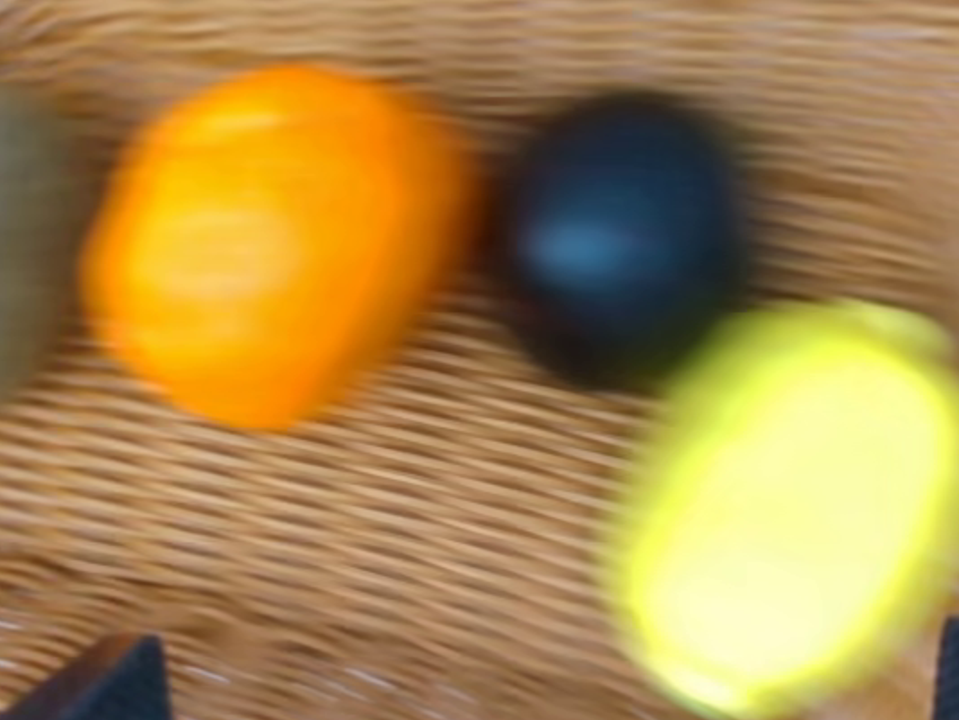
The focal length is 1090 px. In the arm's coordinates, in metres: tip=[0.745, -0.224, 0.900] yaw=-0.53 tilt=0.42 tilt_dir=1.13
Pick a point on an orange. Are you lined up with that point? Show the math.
Orange: at (284, 219)
Going straight down, the gripper lands at: (533, 532)
Gap right in the image ≈ -0.049 m
Gap up in the image ≈ 0.068 m
Image right, in the arm's axes = (cos(yaw), sin(yaw)) = (cos(-0.53), sin(-0.53)) = (0.863, -0.506)
Image up, in the arm's axes = (-sin(yaw), cos(yaw)) = (0.506, 0.863)
Move = gap right × image right + gap up × image up = -0.049 × (0.863, -0.506) + 0.068 × (0.506, 0.863) = (-0.008, 0.083) m
Goal = tip + move = (0.745, -0.224) + (-0.008, 0.083) = (0.737, -0.141) m
Length of the move = √((-0.008)² + 0.083²) = 0.083 m
Lined up (within 0.02 m)? 0.083 ≥ 0.02, so no
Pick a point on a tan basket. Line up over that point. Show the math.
Tan basket: at (363, 582)
Going straight down, the gripper lands at: (533, 532)
Gap right in the image ≈ -0.044 m
Gap up in the image ≈ -0.013 m
Image right, in the arm's axes = (cos(yaw), sin(yaw)) = (cos(-0.53), sin(-0.53)) = (0.863, -0.506)
Image up, in the arm's axes = (-sin(yaw), cos(yaw)) = (0.506, 0.863)
Move = gap right × image right + gap up × image up = -0.044 × (0.863, -0.506) + (-0.013) × (0.506, 0.863) = (-0.045, 0.011) m
Goal = tip + move = (0.745, -0.224) + (-0.045, 0.011) = (0.700, -0.213) m
Length of the move = √((-0.045)² + 0.011²) = 0.046 m
Lined up already (within 0.02 m)? 0.046 ≥ 0.02, so no
